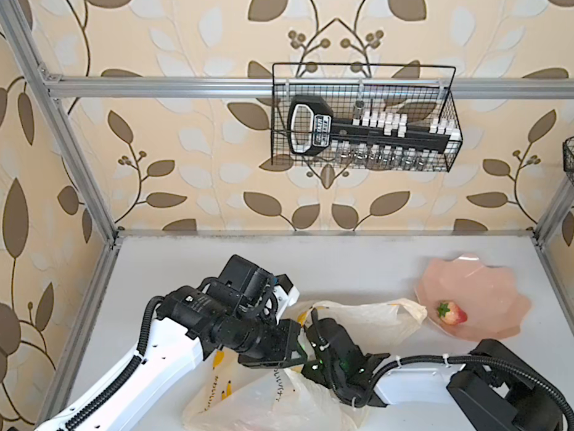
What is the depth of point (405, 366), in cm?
66.1
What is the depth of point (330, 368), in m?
0.749
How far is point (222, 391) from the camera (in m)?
0.835
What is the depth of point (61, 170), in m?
1.063
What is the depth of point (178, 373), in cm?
50.8
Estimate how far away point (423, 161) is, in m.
0.893
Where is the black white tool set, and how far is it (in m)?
(351, 138), 0.854 m
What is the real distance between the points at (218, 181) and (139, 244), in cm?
28.7
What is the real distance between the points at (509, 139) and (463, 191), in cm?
16.1
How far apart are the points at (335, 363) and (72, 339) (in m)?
0.687
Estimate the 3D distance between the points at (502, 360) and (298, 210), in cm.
75.6
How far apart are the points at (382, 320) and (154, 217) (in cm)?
70.7
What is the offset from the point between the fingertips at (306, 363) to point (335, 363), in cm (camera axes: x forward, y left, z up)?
0.0, -4.8, 0.0
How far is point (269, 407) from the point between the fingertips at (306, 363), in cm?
9.4
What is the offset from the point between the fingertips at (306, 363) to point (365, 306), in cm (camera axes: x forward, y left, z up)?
7.9, -10.9, 8.9
